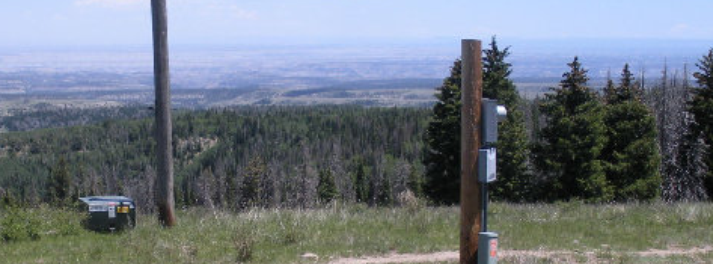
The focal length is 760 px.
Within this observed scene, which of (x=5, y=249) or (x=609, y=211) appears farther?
(x=609, y=211)

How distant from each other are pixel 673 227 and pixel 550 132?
29089mm

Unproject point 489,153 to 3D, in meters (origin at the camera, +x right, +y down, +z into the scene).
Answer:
(1.31, 0.21, 7.70)

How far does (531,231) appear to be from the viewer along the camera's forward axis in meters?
15.0

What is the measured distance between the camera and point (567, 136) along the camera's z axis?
43.7 metres

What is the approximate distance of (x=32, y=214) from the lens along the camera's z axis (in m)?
13.6

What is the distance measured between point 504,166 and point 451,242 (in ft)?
106

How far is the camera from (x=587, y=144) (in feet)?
141

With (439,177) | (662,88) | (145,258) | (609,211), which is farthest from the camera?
(662,88)

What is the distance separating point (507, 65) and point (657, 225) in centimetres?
2991

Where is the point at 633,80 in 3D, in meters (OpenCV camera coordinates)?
(18.59, -3.41, 52.71)

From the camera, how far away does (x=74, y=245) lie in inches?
488

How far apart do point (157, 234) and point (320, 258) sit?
320 centimetres

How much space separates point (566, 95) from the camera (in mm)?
44064

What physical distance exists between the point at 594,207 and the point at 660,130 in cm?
5220

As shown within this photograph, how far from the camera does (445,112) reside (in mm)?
41343

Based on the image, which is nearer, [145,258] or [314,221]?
[145,258]

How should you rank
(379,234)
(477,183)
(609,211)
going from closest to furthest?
(477,183)
(379,234)
(609,211)

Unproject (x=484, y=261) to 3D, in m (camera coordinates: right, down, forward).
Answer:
(1.29, 1.31, 7.76)

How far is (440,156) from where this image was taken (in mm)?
42677

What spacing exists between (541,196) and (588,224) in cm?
3101

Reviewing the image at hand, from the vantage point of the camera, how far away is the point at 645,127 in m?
46.2

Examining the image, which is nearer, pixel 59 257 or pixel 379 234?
pixel 59 257
